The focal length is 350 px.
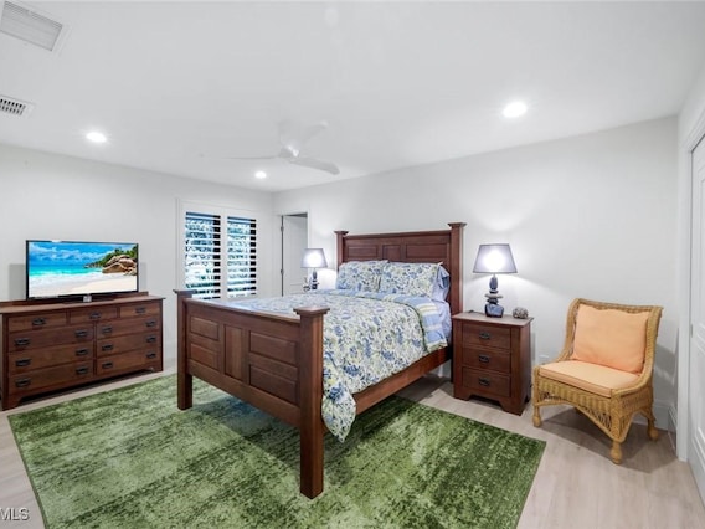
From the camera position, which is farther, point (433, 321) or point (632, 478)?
point (433, 321)

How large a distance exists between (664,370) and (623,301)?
0.61 m

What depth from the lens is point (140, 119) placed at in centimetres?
286

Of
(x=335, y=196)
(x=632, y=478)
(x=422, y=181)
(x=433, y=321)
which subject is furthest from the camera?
(x=335, y=196)

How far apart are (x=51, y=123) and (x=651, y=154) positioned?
5.07 meters

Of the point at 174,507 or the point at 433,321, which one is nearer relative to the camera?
the point at 174,507

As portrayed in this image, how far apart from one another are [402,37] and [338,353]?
73.9 inches

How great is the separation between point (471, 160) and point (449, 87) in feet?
5.55

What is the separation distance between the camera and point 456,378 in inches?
136

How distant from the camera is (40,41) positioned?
1820 millimetres

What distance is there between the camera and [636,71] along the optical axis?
2.23m

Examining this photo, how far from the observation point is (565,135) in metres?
3.33

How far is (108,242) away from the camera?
405 centimetres

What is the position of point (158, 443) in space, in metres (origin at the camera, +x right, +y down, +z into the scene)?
(-1.44, 1.33, 2.53)

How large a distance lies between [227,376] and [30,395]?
7.07 ft

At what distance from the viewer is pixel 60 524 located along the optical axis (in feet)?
5.77

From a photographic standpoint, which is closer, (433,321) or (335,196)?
(433,321)

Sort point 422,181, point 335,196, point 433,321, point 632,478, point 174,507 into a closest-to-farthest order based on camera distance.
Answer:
point 174,507 → point 632,478 → point 433,321 → point 422,181 → point 335,196

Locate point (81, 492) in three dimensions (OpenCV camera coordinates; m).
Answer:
(-1.60, 1.34, 2.00)

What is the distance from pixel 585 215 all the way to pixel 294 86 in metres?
2.79

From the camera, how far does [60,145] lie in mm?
3489

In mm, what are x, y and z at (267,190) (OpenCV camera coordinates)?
(-1483, -1280, 5991)

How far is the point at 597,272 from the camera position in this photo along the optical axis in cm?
323
